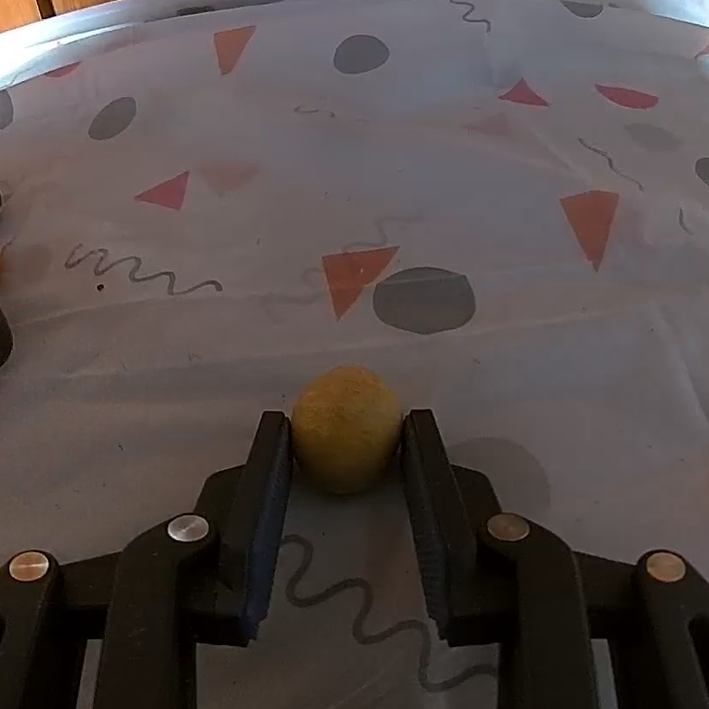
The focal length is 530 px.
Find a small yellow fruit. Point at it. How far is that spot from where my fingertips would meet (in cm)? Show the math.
Where the fingertips would meet: at (349, 431), depth ≈ 12.9 cm
Small yellow fruit: at (346, 441), depth ≈ 11.0 cm
Ahead = object depth − fingertip depth = 11.0 − 12.9 = -1.9 cm
Right of the fingertips ≈ -0.1 cm
Down from the fingertips ≈ -0.3 cm
Straight-line distance = √(ahead² + right² + down²) = √((-1.9)² + (-0.1)² + (-0.3)²) = 1.9 cm
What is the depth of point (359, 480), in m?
0.111
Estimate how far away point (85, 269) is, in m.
0.179
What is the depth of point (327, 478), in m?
0.111
